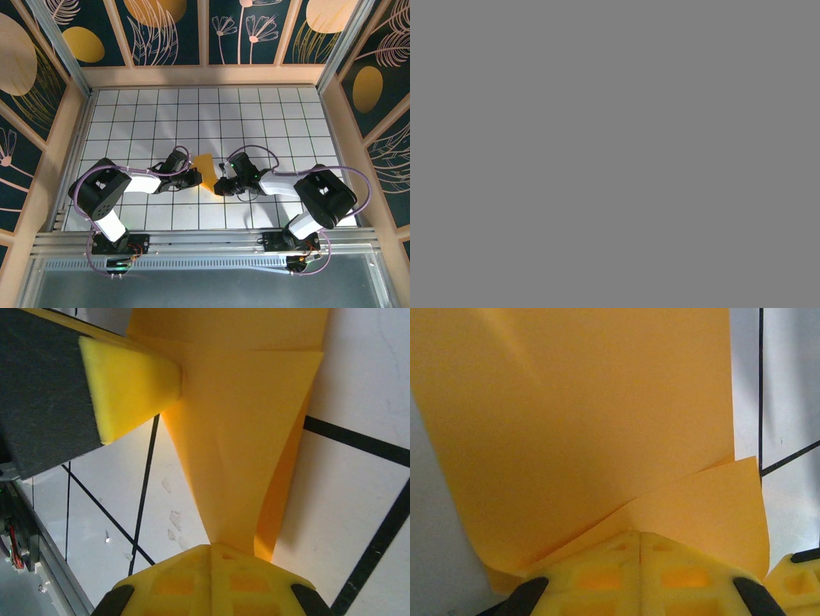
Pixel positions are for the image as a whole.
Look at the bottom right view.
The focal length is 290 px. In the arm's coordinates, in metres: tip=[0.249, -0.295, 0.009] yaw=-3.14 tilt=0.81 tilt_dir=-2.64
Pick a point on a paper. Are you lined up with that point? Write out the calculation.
Paper: at (583, 393)
Going straight down, the gripper lands at: (633, 544)
Offset right in the image ≈ -0.019 m
Offset up in the image ≈ 0.047 m
Image right, in the arm's axes = (cos(yaw), sin(yaw)) = (cos(-3.14), sin(-3.14)) = (-1.000, -0.002)
Image up, in the arm's axes = (-sin(yaw), cos(yaw)) = (0.002, -1.000)
Move = offset right × image right + offset up × image up = -0.019 × (-1.000, -0.002) + 0.047 × (0.002, -1.000) = (0.019, -0.047) m
New position = tip + move = (0.249, -0.295) + (0.019, -0.047) = (0.268, -0.342) m
Length of the move = √(0.019² + (-0.047)²) = 0.051 m
Lined up (within 0.02 m)? 0.051 ≥ 0.02, so no
